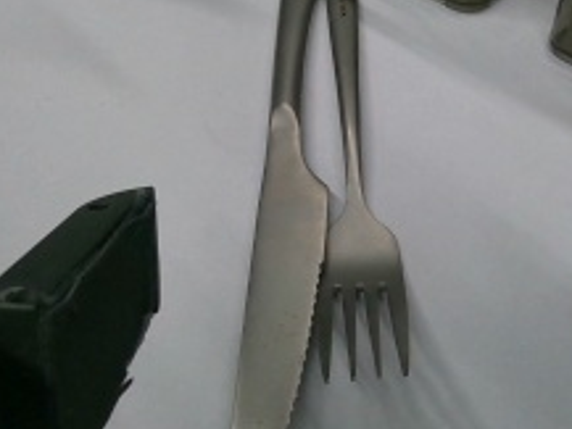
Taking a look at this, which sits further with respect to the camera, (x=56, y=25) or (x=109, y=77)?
(x=56, y=25)

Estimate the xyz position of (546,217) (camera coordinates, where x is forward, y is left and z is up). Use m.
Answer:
(0.159, -0.074, -0.001)

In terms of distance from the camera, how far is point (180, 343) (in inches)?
5.91

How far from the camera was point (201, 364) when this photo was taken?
14.6cm

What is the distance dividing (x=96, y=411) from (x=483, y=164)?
0.444 feet

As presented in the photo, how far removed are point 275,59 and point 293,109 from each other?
0.029 meters

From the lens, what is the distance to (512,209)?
0.531 ft

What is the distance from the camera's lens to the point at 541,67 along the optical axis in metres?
0.196

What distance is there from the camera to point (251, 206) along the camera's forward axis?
6.85 inches

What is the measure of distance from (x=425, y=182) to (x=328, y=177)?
30mm

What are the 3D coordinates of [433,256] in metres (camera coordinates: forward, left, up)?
(0.156, -0.040, -0.011)

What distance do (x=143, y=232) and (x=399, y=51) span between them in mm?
153

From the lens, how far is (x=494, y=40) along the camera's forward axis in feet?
0.681

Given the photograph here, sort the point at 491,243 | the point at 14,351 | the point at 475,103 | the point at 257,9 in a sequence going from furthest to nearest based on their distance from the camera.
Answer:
the point at 257,9, the point at 475,103, the point at 491,243, the point at 14,351

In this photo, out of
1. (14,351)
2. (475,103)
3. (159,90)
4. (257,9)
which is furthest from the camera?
(257,9)

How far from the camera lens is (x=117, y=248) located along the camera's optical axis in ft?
0.258

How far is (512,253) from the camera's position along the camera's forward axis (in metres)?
0.153

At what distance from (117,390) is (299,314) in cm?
6.8

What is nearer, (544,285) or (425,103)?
(544,285)

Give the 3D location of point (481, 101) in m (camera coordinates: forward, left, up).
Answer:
(0.190, -0.066, 0.039)

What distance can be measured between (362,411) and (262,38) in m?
0.149

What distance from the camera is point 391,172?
0.176 m
